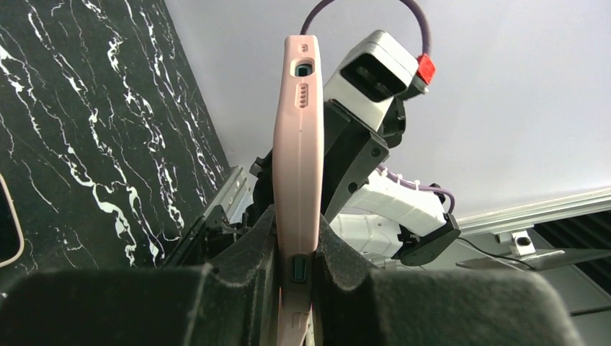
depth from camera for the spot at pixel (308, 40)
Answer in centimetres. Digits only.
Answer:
11.1
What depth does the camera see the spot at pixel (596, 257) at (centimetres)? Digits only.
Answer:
62.3
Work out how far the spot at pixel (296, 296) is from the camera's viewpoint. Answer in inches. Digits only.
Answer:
4.1
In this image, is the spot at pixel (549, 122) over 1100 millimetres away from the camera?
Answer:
No
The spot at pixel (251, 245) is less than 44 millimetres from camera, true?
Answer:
No
